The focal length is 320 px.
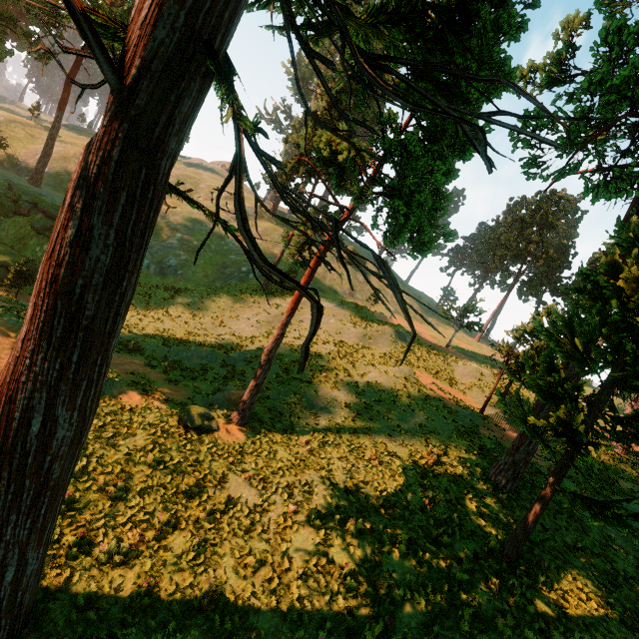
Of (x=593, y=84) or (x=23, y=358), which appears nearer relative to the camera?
(x=23, y=358)

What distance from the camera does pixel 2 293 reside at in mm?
25906

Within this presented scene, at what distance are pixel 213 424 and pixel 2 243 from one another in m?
29.6

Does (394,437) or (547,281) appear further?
(547,281)

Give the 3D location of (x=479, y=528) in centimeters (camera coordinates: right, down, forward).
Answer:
(591, 771, 1178)

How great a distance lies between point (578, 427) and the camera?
328 inches

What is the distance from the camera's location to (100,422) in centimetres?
1301

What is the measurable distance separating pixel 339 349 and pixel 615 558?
1821 cm

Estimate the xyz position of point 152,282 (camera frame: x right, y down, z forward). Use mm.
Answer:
(-18631, -4171, 35594)

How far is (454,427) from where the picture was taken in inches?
749

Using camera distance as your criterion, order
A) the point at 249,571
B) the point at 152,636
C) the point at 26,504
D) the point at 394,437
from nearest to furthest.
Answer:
the point at 26,504
the point at 152,636
the point at 249,571
the point at 394,437

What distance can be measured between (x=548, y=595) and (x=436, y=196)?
15.1 metres

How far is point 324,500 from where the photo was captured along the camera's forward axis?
11891 mm

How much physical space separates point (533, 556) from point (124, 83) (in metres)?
16.8

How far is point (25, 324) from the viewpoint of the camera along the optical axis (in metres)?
5.37

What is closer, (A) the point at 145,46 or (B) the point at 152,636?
(A) the point at 145,46

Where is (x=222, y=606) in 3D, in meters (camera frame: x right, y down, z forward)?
(-2.53, 7.46, 8.30)

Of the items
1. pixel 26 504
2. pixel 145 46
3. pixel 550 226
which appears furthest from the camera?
pixel 550 226

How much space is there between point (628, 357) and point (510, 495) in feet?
27.2

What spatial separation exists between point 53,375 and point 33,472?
1944mm

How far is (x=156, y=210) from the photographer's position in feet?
18.4

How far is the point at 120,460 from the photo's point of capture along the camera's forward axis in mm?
11703

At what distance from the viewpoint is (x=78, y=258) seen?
5043 mm
